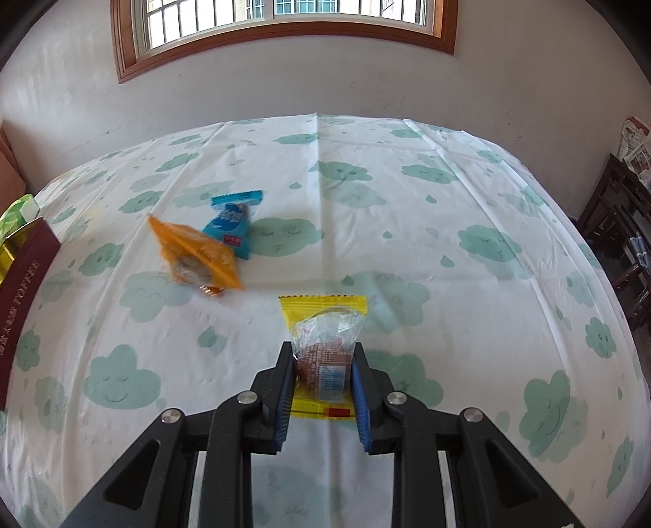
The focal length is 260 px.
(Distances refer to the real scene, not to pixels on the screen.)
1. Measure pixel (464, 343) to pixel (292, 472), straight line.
11.9 cm.
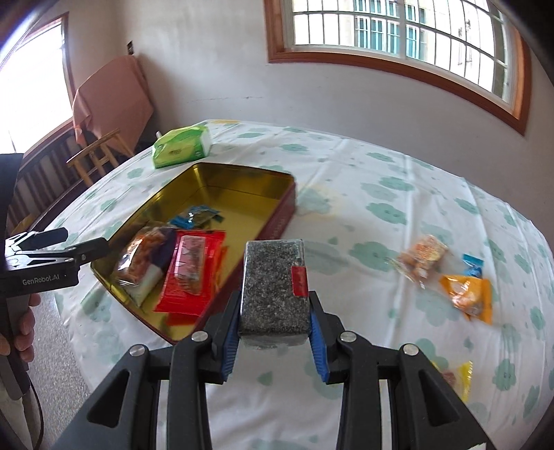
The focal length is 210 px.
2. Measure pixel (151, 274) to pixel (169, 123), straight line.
218.5 cm.
